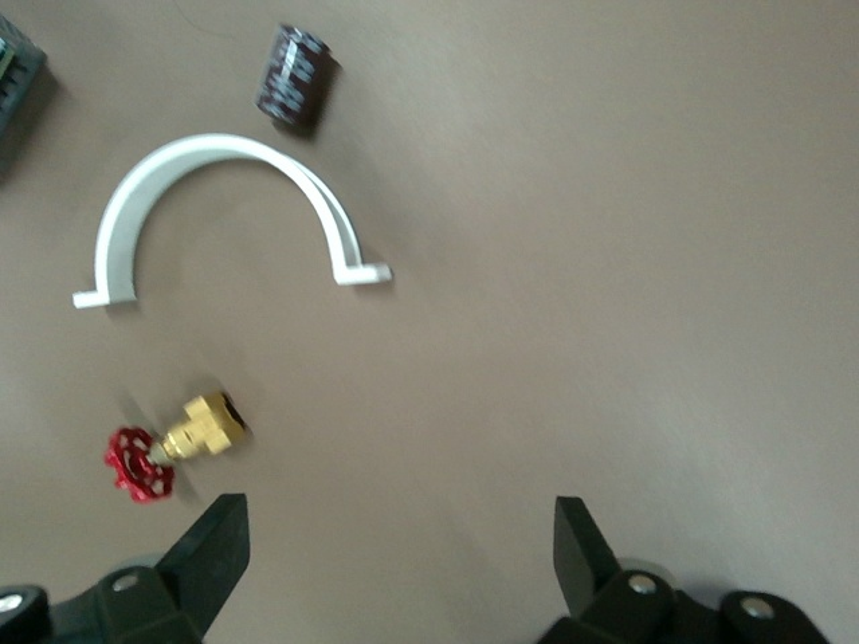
Query: Determine where the dark brown electrolytic capacitor lies with respect to the gripper's fingertips, reporting x, y, z in inches with camera axes x right, y down, z forward.
Result: -2.5, -8.0, 4.6
Query: I'm trying to figure out where the white curved bracket is compared to the tips of the gripper fingers. Can you give me x, y, z in inches? The axes follow the camera: x right, y down, z forward.
Result: -5.7, -6.3, 5.6
